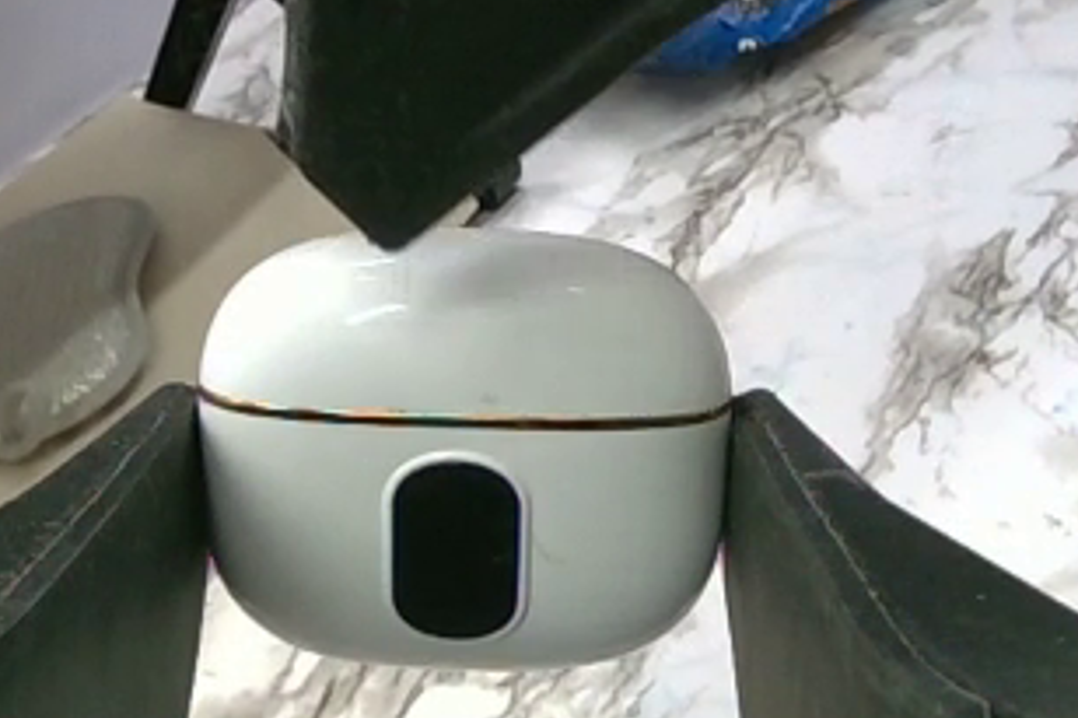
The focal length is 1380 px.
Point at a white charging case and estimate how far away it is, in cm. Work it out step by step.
Pixel: (463, 429)
Opposite edges: (204, 450), (726, 450)
Size in the image = 726 - 204 = 522 px
Actual size: about 5.1 cm
Depth = focal length * actual size / size in the image = 1380 * 5.1 / 522 = 13.5 cm
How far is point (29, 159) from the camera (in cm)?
74.6
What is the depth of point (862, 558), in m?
0.097
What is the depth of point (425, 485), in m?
0.129
